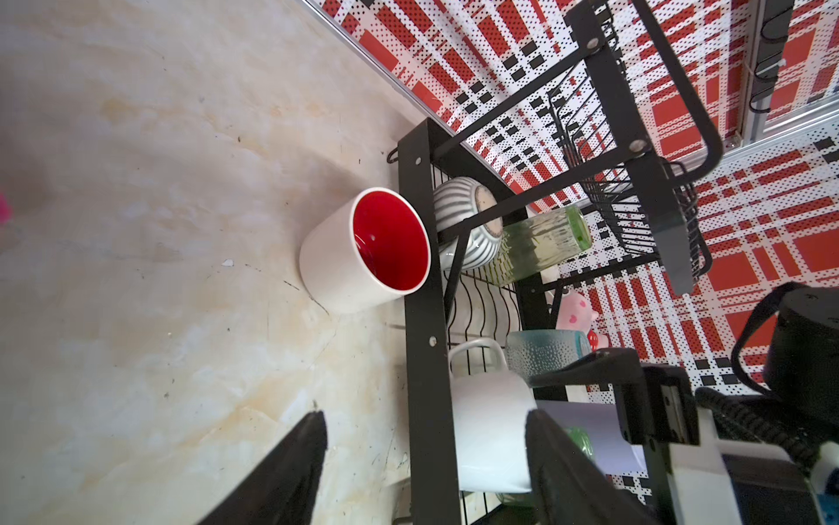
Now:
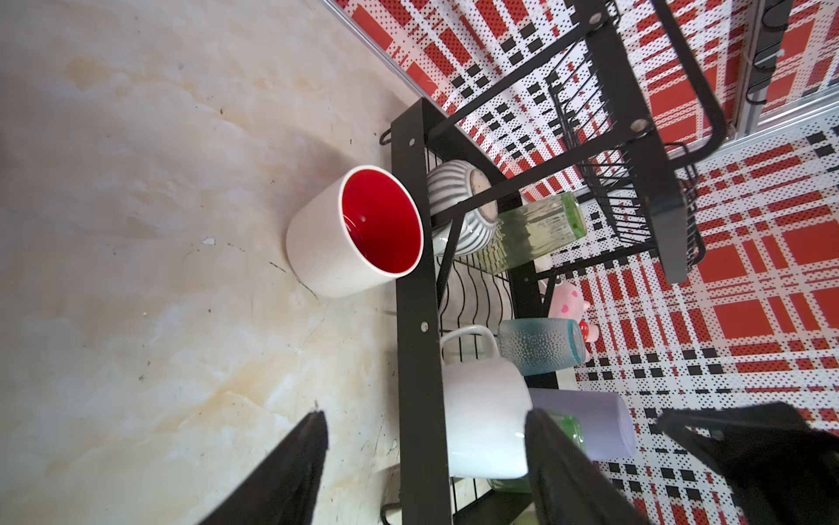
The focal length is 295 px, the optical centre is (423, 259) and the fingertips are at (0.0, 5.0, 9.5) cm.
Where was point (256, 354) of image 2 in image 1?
[271, 370]
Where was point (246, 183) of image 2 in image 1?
[262, 206]
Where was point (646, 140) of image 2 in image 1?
[645, 159]
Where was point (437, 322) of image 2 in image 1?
[445, 336]
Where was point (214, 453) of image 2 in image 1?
[233, 467]
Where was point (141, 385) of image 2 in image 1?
[166, 402]
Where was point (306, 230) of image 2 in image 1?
[319, 249]
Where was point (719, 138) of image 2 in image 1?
[716, 158]
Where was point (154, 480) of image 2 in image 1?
[177, 493]
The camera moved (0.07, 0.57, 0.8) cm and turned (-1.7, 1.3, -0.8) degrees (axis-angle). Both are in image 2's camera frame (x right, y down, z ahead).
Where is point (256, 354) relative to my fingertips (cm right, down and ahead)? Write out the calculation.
In image 1: (271, 370)
Lens distortion: small
Corrected for the turn = (271, 370) rotated by (1.7, -1.3, 0.8) degrees = (263, 359)
Shift in x = 263 − 256 = 7 px, too small to triangulate
Depth ≈ 20.5 cm
Right of the camera ≈ -11.7 cm
Down from the camera ≈ 6.2 cm
Offset = (right, down, depth) − fingertips = (-11.7, 6.2, 20.5) − (0.0, 5.0, 9.5) = (-11.7, 1.2, 11.0) cm
Between the fingers? no
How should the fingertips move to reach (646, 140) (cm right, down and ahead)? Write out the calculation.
In image 1: (645, 159)
Lens distortion: small
Corrected for the turn = (645, 159) rotated by (1.7, -1.3, 0.8) degrees = (638, 154)
Shift in y = 154 − 140 = 14 px
Pixels from centre = 154 − 259 = -105 px
Depth = (focal length × move down − pixels from centre × move ahead) / shift = (295 × 0.57 − (-105) × 0.8) / 14 = (168.15 − (-84)) / 14 = 252.15 / 14 = 18.0 cm
Right of the camera ≈ 13.6 cm
Down from the camera ≈ -6.8 cm
Offset = (right, down, depth) − fingertips = (13.6, -6.8, 18.0) − (0.0, 5.0, 9.5) = (13.6, -11.8, 8.5) cm
Between the fingers? no
